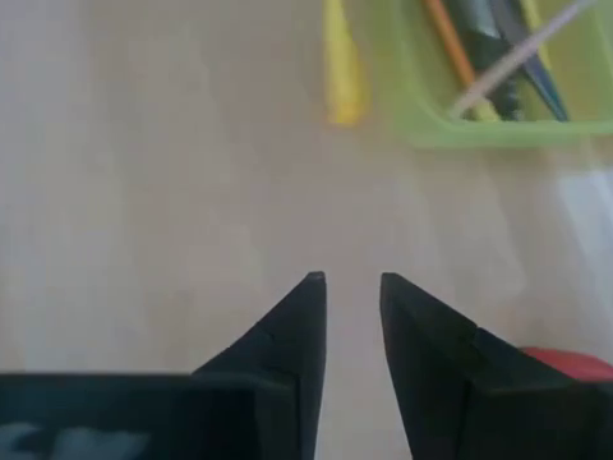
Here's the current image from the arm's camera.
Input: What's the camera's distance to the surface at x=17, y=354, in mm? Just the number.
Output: 141
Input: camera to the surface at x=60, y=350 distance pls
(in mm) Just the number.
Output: 146
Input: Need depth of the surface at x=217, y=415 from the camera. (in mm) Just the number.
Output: 34
